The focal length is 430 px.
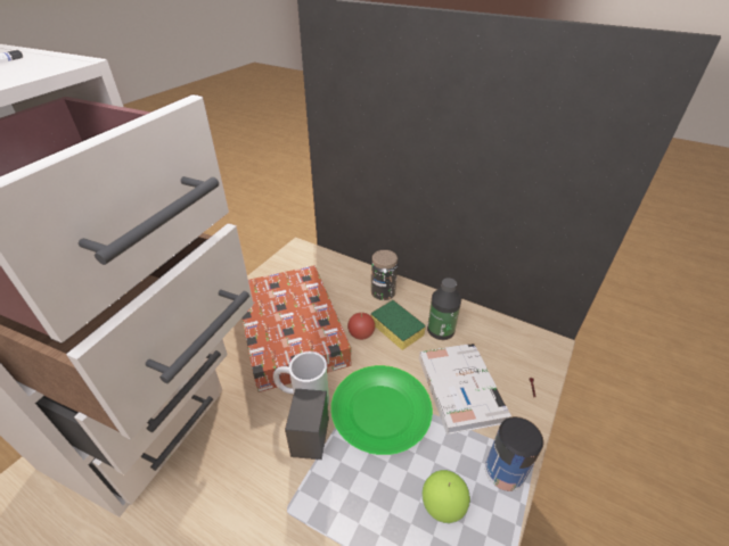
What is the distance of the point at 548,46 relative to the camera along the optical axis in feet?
2.497

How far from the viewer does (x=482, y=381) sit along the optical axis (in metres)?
0.833

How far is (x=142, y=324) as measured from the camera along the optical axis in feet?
1.342

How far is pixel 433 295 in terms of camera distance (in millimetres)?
906

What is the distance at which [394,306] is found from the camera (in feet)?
3.206

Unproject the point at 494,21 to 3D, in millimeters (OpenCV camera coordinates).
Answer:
(240, -464, 782)

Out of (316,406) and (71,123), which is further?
(316,406)

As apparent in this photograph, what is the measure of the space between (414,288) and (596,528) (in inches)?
43.94

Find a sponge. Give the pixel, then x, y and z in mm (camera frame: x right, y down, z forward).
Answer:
(398, 324), at (74, 114, 933)

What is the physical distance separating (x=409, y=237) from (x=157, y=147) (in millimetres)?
852

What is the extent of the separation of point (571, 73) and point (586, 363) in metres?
1.580

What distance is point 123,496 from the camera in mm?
646

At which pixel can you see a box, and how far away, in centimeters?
[292, 324], 89.6 centimeters

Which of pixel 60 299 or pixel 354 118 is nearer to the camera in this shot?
pixel 60 299

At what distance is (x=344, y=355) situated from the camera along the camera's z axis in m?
0.859

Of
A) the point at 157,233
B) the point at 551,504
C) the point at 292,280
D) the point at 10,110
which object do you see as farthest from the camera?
the point at 551,504

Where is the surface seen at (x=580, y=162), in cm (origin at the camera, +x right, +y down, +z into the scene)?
(42.7, -22.0, 84.1)

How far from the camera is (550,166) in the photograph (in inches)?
34.45

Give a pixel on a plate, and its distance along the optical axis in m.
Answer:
(382, 410), 0.805 m

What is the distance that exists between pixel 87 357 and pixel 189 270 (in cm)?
12.7
